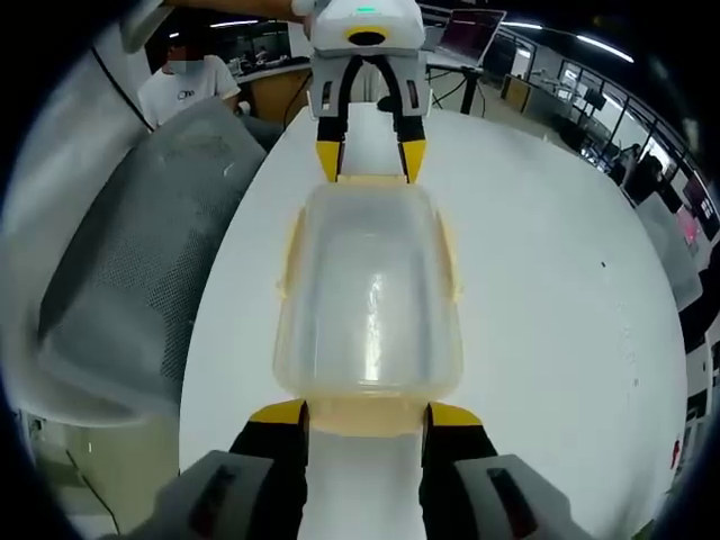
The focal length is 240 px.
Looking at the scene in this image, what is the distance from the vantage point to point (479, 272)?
235 mm

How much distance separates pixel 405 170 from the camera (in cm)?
19.1

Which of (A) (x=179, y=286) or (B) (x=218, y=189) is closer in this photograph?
(A) (x=179, y=286)

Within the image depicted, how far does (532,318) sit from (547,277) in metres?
0.07

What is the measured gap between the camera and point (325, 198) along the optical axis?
0.21 m

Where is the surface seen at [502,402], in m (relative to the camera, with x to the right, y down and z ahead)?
(0.129, 0.105, 0.170)

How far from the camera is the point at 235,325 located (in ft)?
0.69

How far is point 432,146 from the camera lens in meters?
0.36

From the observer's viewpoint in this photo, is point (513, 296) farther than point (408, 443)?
Yes

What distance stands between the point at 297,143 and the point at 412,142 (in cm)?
29.9

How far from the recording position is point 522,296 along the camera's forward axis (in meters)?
0.22

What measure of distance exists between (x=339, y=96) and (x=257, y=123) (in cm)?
109.4

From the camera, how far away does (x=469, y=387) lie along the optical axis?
0.589 feet

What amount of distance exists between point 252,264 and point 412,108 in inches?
8.78

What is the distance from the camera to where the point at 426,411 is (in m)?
0.10

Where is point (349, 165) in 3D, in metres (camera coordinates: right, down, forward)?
(-0.018, -0.184, 0.326)

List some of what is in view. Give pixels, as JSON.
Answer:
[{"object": "person", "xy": [186, 79]}]

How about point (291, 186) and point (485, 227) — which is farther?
point (291, 186)
